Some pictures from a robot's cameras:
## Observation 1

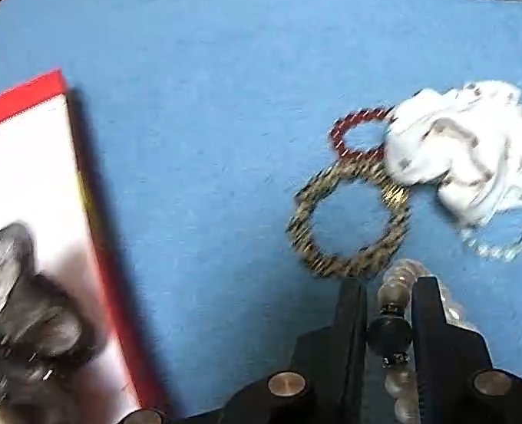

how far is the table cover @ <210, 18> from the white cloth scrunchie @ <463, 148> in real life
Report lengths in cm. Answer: 26.6 centimeters
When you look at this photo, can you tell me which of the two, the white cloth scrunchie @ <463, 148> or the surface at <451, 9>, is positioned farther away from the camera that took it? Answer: The surface at <451, 9>
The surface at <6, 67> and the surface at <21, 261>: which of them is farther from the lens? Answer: The surface at <6, 67>
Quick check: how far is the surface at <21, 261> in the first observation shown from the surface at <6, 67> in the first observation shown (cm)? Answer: 30.8 centimeters
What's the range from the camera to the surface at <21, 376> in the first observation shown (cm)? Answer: 14.6 centimeters
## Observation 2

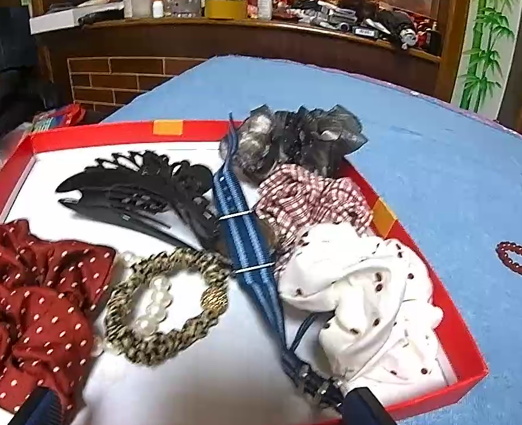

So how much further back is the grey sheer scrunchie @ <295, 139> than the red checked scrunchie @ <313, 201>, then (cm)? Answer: 4.1 centimeters
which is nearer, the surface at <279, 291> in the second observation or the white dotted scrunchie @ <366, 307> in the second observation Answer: The white dotted scrunchie @ <366, 307> in the second observation
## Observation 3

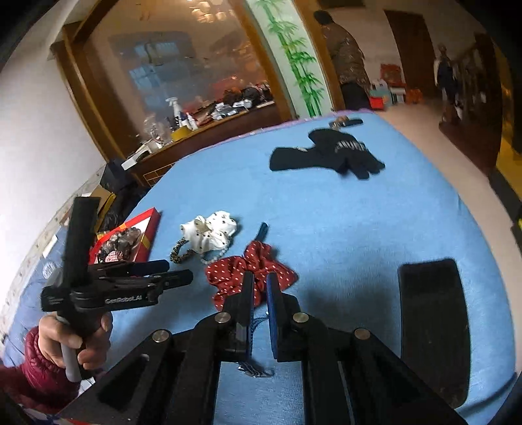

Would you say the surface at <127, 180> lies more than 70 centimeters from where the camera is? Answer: Yes
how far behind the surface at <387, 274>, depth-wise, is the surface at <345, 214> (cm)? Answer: 8.9 centimeters
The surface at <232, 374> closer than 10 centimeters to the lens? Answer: No
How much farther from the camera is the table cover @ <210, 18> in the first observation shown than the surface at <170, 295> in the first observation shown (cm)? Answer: 15.5 centimeters
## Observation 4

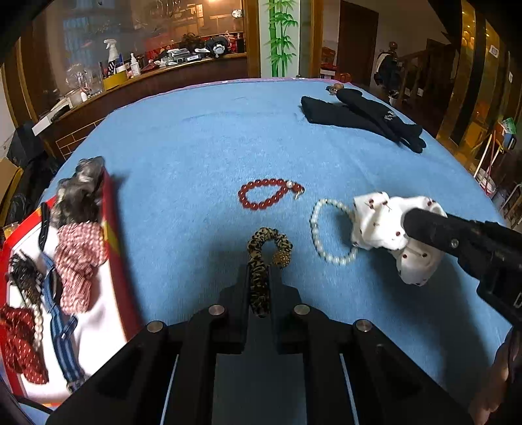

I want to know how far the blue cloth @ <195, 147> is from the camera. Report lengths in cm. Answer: 26.1 centimeters
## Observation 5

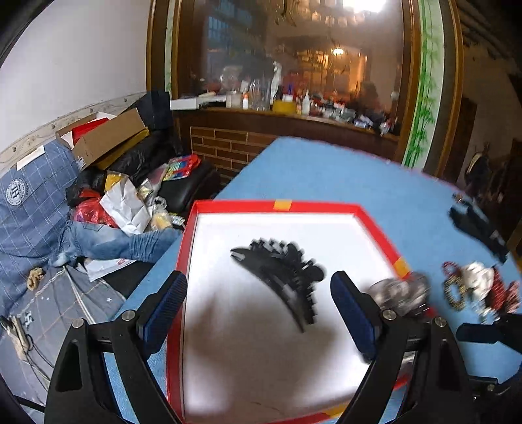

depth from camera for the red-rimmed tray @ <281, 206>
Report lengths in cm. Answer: 29.1 centimeters
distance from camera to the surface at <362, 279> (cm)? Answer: 21.0 centimeters
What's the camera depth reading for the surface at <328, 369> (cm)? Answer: 13.1 centimeters
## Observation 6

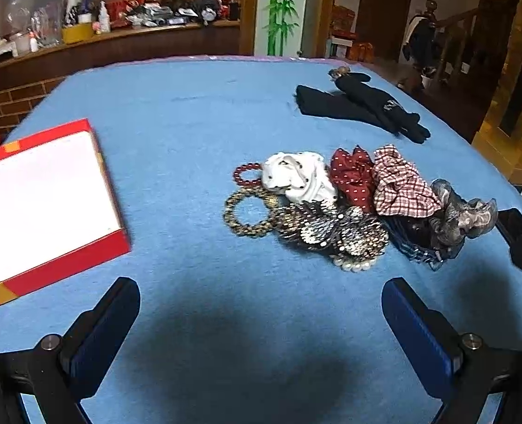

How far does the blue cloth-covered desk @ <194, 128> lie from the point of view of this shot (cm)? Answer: 39.8 centimeters
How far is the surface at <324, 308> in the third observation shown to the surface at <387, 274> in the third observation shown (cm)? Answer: 8.1 centimeters
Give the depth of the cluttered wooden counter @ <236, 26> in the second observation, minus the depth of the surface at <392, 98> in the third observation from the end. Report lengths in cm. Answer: -122.5 centimeters
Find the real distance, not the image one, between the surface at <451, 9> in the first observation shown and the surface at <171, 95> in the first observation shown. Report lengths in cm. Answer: 22.3 centimeters
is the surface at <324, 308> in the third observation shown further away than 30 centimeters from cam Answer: No
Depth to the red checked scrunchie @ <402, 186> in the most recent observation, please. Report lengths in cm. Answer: 24.5 centimeters
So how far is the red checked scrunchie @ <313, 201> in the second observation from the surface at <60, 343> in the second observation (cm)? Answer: 16.1 centimeters
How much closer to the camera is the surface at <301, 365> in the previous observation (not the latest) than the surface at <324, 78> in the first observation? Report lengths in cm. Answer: 15.2 centimeters
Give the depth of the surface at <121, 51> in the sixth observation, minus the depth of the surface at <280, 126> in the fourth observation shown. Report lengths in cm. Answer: 41.4 centimeters
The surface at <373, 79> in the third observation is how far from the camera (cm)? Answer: 268.0 centimeters
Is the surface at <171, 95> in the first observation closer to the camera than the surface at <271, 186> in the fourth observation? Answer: No
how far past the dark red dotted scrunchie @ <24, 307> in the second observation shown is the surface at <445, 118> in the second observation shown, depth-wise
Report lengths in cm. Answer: 45.5 centimeters
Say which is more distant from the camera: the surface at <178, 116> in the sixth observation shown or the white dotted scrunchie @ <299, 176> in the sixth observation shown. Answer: The surface at <178, 116> in the sixth observation shown
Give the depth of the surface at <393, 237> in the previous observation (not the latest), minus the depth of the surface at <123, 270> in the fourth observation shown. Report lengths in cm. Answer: 14.3 centimeters
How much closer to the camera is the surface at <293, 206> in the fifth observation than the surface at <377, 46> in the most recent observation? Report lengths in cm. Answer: 351.3 centimeters
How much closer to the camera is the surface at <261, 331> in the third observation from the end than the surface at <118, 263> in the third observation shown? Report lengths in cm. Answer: 9.9 centimeters
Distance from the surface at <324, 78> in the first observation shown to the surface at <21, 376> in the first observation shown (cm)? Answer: 23.8 centimeters
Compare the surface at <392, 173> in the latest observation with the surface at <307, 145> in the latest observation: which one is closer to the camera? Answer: The surface at <392, 173> in the latest observation
